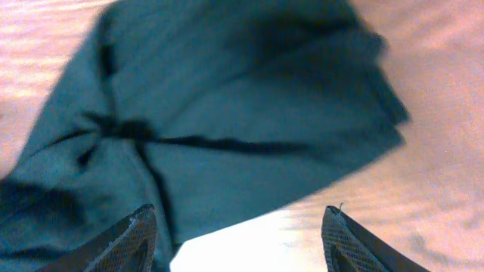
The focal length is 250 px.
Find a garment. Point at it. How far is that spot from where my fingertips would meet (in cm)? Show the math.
Where the fingertips would meet: pixel (239, 225), depth ≈ 9.5 cm
Garment: pixel (222, 104), depth ≈ 23.8 cm
Forward = object depth - fingertip depth = 23.8 - 9.5 = 14.3 cm
Right of the fingertips ≈ -1.6 cm
Down from the fingertips ≈ -6.4 cm
Distance = sqrt(forward^2 + right^2 + down^2) = sqrt(14.3^2 + (-1.6)^2 + (-6.4)^2) = 15.7 cm
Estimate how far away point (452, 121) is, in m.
0.237
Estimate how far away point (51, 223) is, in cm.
22.8
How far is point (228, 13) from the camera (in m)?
0.230
